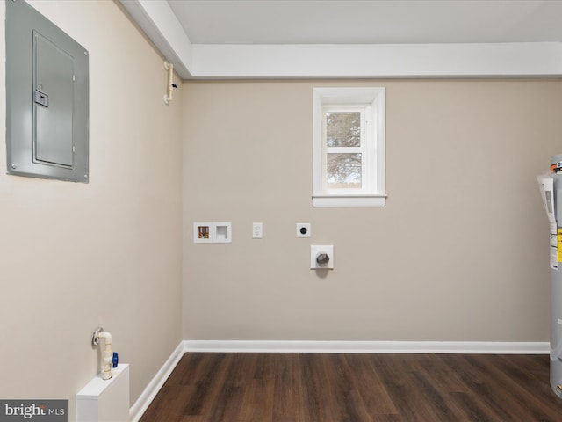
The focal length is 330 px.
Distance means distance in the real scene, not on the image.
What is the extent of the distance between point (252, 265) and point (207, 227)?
482 millimetres

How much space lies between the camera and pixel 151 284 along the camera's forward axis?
83.3 inches

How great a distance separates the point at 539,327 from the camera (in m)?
2.70

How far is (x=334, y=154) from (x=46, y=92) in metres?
2.15

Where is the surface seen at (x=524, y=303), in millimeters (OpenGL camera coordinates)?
(1980, -753, -2697)

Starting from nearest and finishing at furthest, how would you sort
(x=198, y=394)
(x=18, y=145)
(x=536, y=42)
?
(x=18, y=145)
(x=198, y=394)
(x=536, y=42)

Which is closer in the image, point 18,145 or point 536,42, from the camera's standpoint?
point 18,145

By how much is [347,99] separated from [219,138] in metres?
1.11

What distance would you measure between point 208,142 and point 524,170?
8.43ft

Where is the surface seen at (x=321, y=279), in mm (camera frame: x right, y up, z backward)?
(335, -559, -2727)

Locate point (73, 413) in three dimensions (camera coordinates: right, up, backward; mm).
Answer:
(-825, -805, -1319)

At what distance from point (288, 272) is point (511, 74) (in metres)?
2.34

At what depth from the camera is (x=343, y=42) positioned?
258 centimetres

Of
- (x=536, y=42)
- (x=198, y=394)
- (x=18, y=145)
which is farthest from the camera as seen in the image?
(x=536, y=42)

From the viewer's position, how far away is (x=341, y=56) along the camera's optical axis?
2.62m

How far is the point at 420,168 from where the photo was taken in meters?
2.69

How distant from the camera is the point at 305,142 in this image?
271cm

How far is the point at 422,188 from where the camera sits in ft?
8.84

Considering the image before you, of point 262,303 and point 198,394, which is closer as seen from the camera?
point 198,394

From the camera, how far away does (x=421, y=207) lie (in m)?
2.70

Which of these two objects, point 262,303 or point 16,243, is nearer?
point 16,243

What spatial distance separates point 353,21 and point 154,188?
1.76 m

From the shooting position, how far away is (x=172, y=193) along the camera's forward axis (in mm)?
2510
